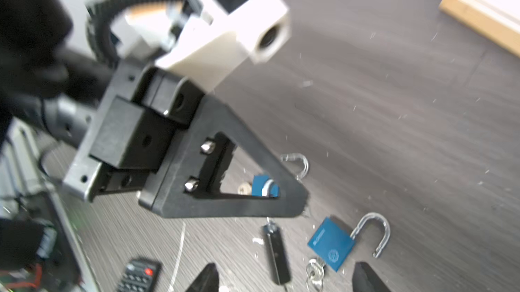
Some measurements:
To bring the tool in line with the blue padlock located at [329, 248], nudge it right.
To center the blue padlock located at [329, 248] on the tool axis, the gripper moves 44 millimetres right and 108 millimetres down.
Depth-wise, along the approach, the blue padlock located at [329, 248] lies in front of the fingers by 102 millimetres.
